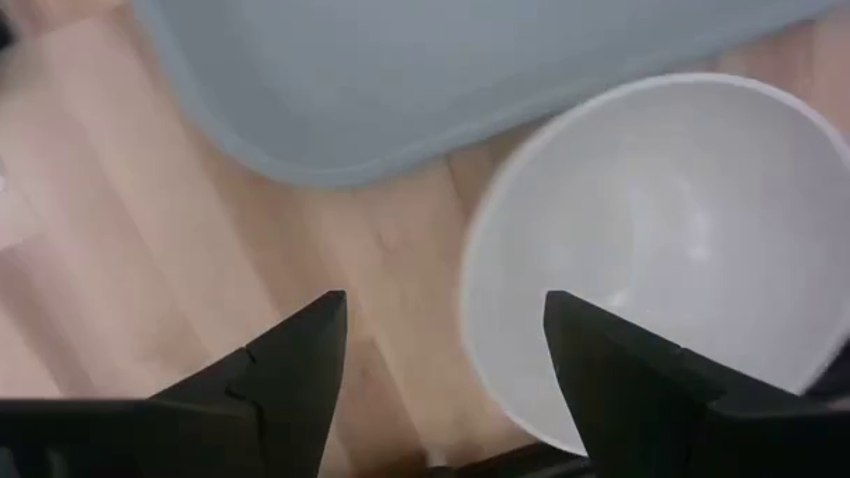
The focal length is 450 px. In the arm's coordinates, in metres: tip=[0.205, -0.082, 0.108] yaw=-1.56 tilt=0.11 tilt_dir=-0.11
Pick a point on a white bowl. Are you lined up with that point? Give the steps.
White bowl: at (656, 255)
Where the gripper would land: (423, 204)
Error right in the image ≈ 0.121 m
Error up in the image ≈ -0.026 m
Image right, in the arm's axes = (cos(yaw), sin(yaw)) = (cos(-1.56), sin(-1.56)) = (0.011, -1.000)
Image up, in the arm's axes = (-sin(yaw), cos(yaw)) = (1.000, 0.011)
Move = error right * image right + error up * image up = 0.121 * (0.011, -1.000) + (-0.026) * (1.000, 0.011) = (-0.025, -0.121) m
Target = tip + move = (0.205, -0.082) + (-0.025, -0.121) = (0.180, -0.203) m
Length of the move = sqrt((-0.025)^2 + (-0.121)^2) = 0.124 m
Lined up (within 0.02 m)? 0.124 >= 0.02, so no
